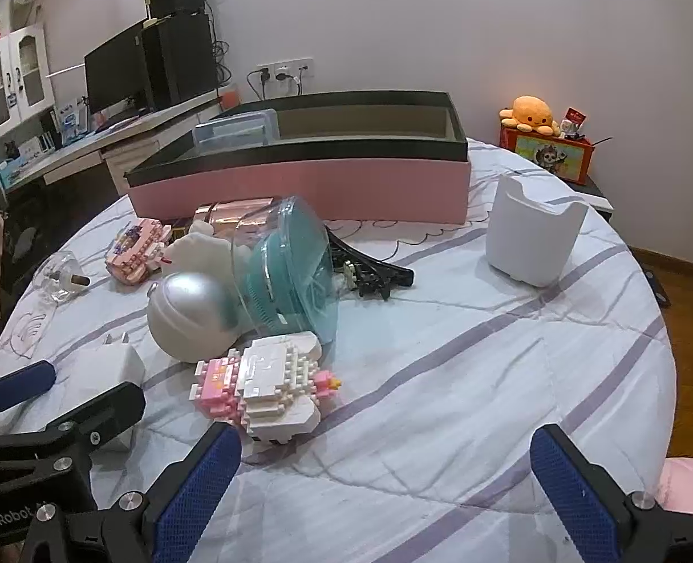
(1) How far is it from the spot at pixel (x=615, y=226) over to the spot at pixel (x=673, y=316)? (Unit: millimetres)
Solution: 491 mm
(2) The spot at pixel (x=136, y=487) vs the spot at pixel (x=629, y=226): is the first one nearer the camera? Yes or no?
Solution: yes
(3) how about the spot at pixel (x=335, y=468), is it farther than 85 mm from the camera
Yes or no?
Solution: yes
